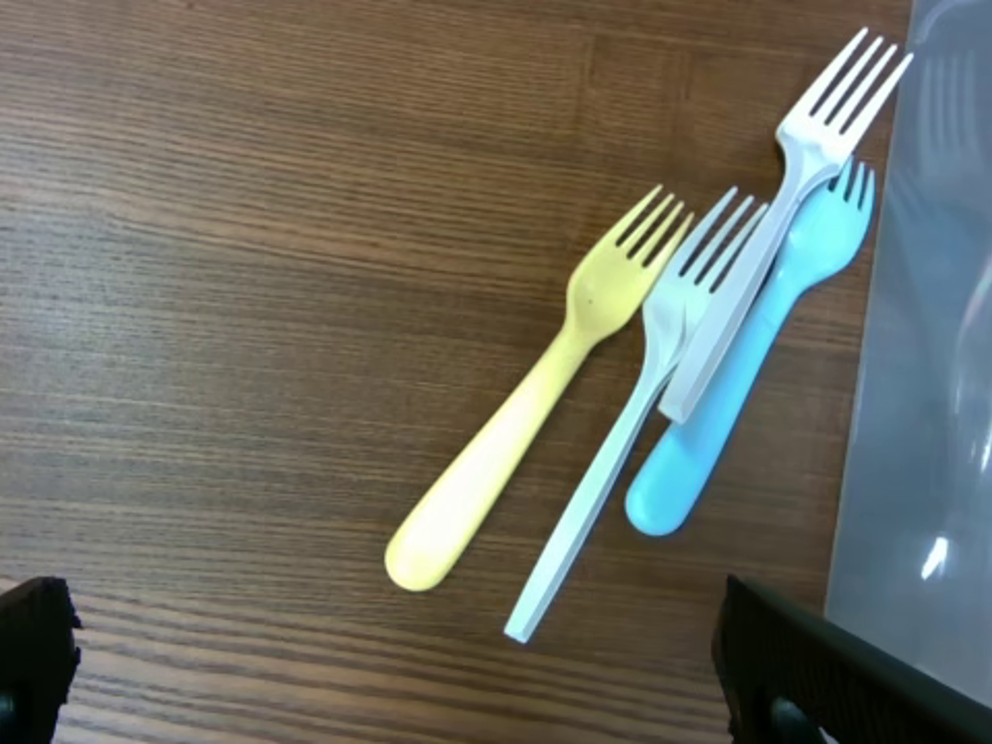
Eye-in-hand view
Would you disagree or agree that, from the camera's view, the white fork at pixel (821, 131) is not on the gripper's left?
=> agree
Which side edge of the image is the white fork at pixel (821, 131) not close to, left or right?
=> left
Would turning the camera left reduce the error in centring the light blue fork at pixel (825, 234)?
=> no
